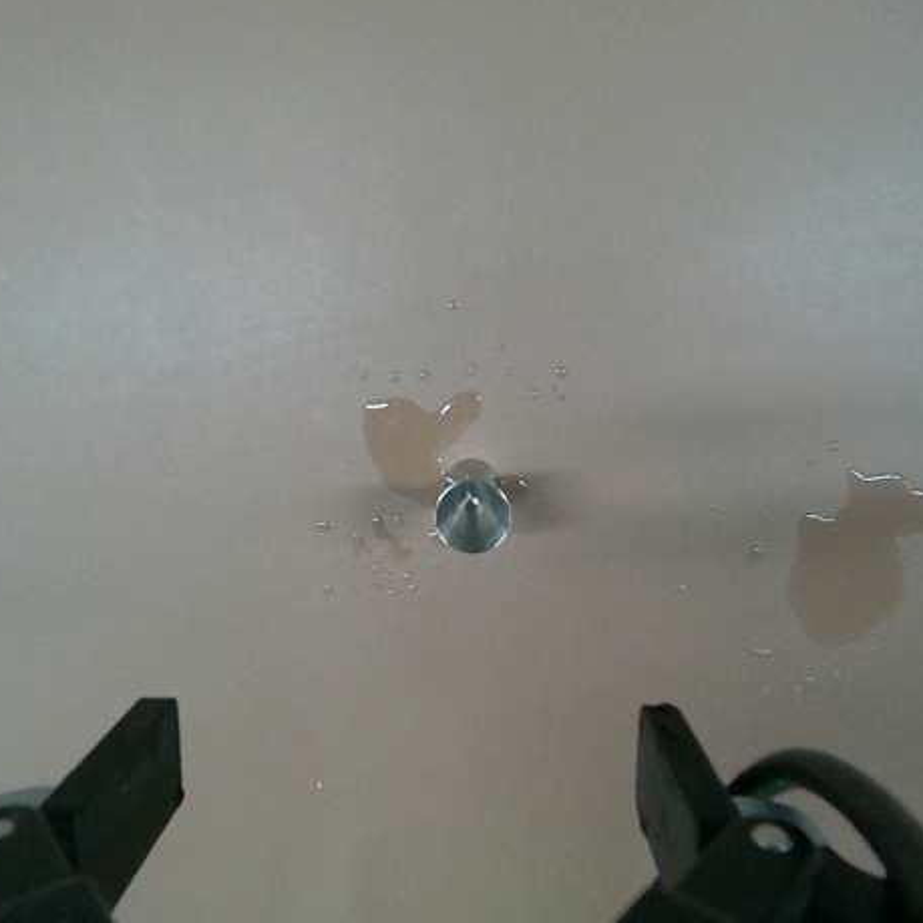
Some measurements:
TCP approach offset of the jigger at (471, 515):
33.0 centimetres
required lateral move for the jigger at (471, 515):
Right
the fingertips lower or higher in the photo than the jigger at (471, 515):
Lower
